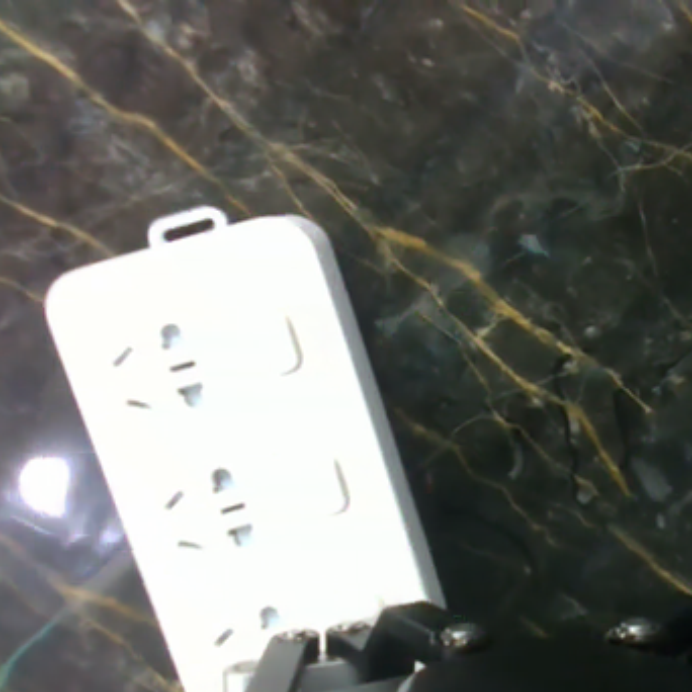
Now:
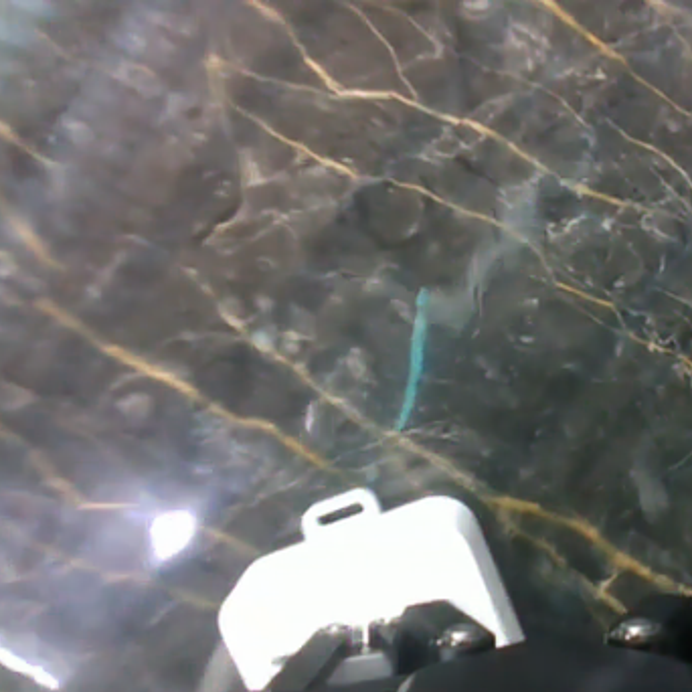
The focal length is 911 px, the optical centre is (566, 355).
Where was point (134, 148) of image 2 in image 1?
out of view
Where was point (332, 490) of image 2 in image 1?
[207, 200]
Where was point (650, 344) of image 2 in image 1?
[551, 83]
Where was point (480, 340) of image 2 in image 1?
[379, 58]
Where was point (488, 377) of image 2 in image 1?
[384, 98]
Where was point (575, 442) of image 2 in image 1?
[467, 177]
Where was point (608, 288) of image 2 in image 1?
[513, 18]
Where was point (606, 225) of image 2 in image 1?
out of view
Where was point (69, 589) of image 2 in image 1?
out of view
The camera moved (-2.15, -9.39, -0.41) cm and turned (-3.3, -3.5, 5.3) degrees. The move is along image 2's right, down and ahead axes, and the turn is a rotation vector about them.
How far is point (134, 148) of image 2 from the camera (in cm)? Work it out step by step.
In image 1: out of view, so can't triangulate
Depth by eye ≈ 25.9 cm
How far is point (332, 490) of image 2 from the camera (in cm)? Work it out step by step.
In image 1: (207, 200)
Lens distortion: small
Corrected for the turn = (207, 200) rotated by (3.3, 3.5, -5.3) degrees = (252, 181)
Parallax in y = 181 - 490 = -309 px
Pixels from centre = 181 - 355 = -174 px
Depth = (focal length * move down - pixels from centre * move ahead) / parallax = (911 * (-9.39) - (-174) * (-0.41)) / (-309) = (-8554.29 - 71.34) / (-309) = -8625.63 / (-309) = 27.9 cm
